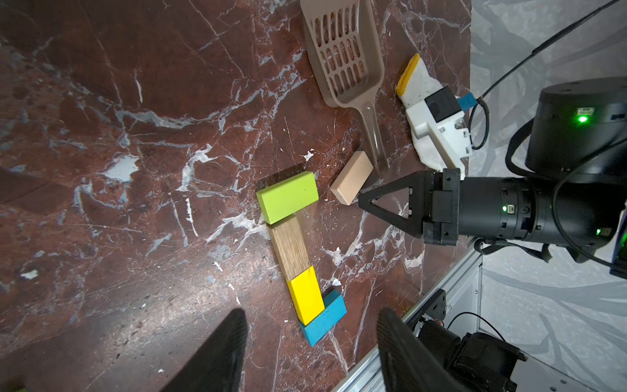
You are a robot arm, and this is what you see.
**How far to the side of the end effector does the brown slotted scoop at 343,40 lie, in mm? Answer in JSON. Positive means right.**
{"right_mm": 35}

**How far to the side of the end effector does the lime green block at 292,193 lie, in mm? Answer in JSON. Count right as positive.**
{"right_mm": -19}

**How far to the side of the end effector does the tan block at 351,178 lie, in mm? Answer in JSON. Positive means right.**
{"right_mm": 47}

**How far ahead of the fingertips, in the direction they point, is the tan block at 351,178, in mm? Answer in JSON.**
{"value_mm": 180}

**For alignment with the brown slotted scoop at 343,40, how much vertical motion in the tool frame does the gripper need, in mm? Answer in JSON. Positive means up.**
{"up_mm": 122}

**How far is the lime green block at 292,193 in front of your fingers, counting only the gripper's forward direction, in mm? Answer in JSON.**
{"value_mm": 133}

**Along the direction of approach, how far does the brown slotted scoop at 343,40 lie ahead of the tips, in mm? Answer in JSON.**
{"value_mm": 229}

